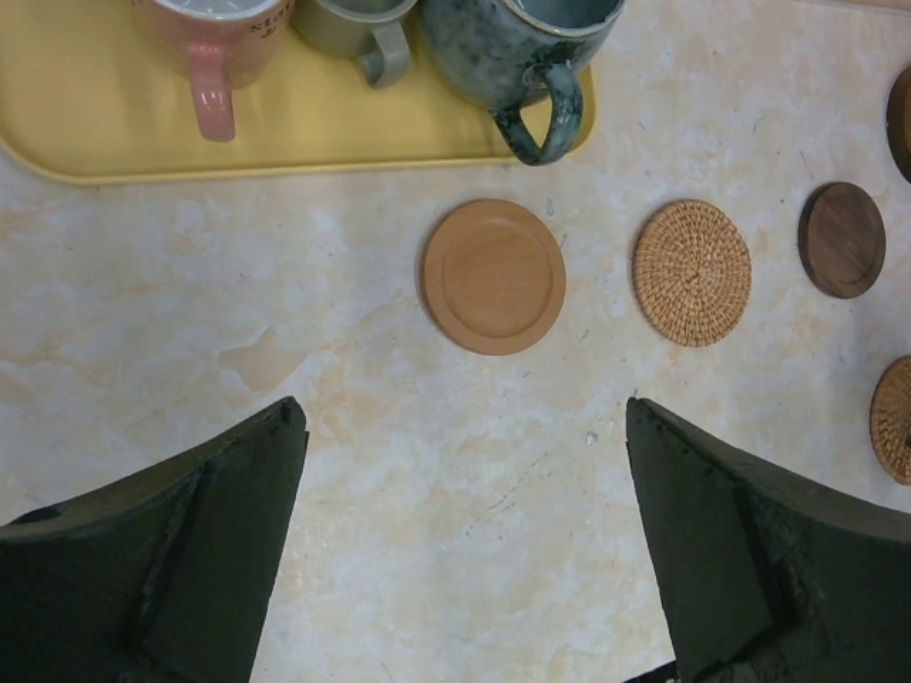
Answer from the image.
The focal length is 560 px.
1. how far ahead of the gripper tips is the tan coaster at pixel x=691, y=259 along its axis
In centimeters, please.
20.2 cm
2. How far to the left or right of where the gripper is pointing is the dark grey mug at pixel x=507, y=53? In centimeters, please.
1.8 cm to the right
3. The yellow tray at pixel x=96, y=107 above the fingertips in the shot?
yes
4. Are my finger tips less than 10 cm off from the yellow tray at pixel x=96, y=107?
no
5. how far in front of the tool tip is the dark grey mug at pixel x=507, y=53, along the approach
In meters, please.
0.182 m
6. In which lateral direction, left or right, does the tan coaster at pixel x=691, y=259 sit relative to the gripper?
right
